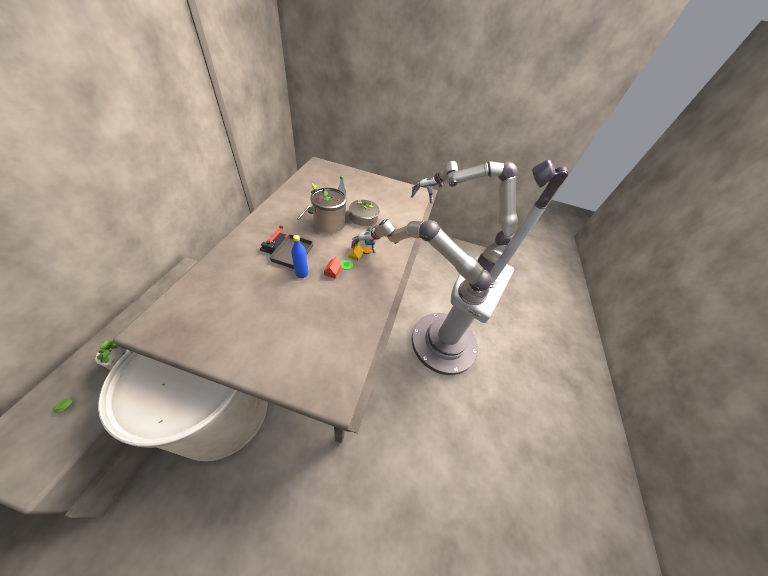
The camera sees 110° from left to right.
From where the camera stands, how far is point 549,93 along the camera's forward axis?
1.986 m

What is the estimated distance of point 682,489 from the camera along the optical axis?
5.024ft

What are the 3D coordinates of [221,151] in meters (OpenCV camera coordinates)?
(-1.192, -1.002, 1.989)

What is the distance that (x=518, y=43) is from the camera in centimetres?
184.6

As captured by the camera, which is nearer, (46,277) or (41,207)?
(41,207)

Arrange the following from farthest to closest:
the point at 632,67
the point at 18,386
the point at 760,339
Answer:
the point at 632,67 → the point at 760,339 → the point at 18,386

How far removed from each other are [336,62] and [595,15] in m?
1.789

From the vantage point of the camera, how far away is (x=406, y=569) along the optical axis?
54.53 inches

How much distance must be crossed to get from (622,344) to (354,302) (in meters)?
2.301

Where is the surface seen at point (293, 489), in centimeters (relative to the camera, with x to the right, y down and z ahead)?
(-51.0, 113.5, 152.6)

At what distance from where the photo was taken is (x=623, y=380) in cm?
211.9

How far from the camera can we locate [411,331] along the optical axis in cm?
227.4

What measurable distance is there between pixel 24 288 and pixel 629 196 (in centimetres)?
440.2

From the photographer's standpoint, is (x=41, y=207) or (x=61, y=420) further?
(x=61, y=420)

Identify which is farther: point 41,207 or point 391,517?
point 391,517

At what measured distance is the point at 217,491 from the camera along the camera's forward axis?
1.479m

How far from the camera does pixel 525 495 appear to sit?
1651 mm

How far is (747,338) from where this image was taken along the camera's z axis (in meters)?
1.459

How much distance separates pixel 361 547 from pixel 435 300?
1.762 m

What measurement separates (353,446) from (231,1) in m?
2.901

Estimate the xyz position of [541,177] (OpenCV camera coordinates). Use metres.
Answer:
(0.627, -0.440, 1.080)

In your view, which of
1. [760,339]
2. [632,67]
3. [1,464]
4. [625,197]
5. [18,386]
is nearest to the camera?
[1,464]

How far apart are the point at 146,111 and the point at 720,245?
137.59 inches
